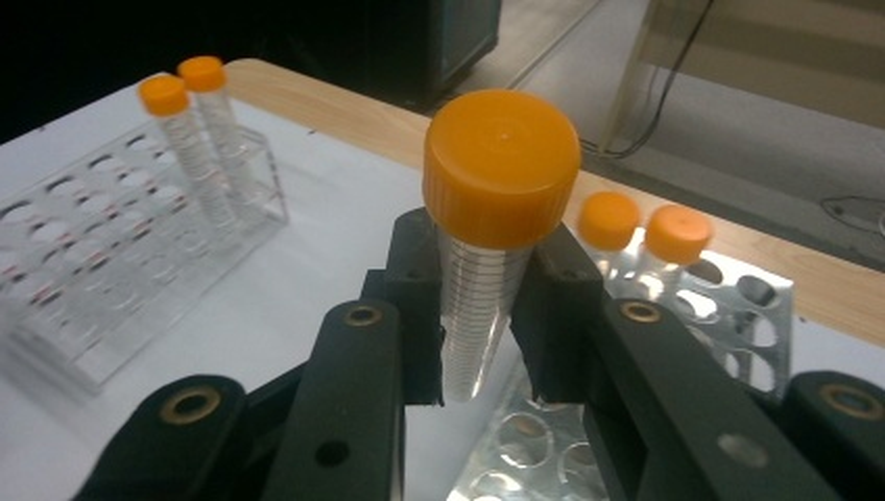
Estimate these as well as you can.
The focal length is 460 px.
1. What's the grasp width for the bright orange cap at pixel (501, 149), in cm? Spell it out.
Two centimetres.
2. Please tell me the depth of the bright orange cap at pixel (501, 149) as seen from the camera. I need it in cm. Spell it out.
Five centimetres.
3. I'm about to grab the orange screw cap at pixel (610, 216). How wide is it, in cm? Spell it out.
Two centimetres.
